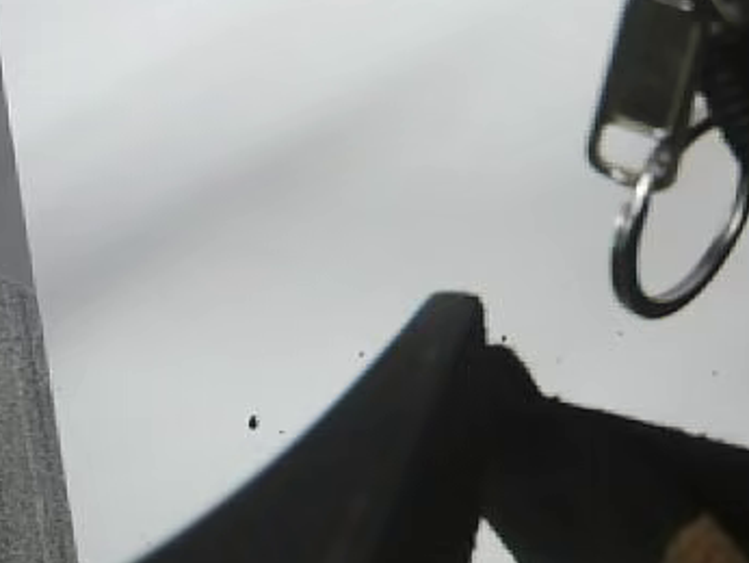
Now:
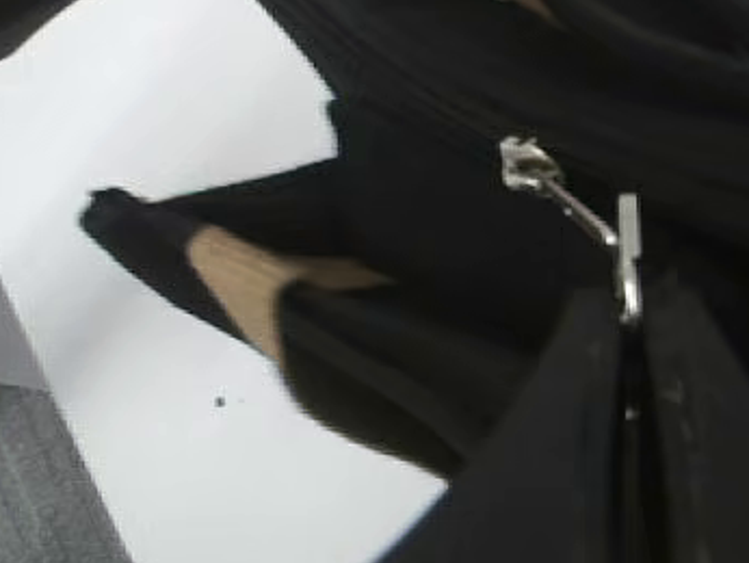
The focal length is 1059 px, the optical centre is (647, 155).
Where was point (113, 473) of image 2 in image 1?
[84, 436]
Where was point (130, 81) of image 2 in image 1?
out of view
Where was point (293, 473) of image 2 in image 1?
hidden
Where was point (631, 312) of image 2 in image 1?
on the gripper
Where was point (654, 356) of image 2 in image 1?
on the gripper
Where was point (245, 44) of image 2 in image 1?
out of view
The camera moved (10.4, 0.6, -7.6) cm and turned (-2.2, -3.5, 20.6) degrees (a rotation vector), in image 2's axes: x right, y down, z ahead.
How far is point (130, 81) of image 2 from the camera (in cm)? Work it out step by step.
Match in image 1: out of view, so can't triangulate
Estimated depth ≈ 56.7 cm
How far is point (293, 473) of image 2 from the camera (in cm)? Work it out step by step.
Match in image 1: hidden, so can't triangulate
Estimated depth ≈ 41.9 cm
